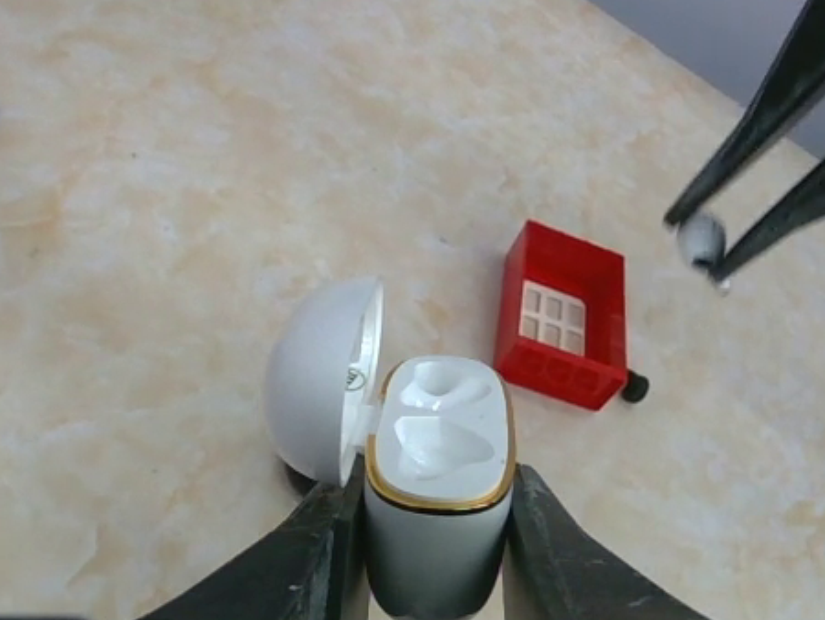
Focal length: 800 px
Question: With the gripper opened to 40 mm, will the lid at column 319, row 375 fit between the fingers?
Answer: Yes

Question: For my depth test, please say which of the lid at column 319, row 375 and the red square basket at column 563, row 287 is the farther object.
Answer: The red square basket

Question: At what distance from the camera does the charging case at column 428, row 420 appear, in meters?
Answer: 0.122 m

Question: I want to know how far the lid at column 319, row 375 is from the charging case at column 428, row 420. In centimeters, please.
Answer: 1.8 cm

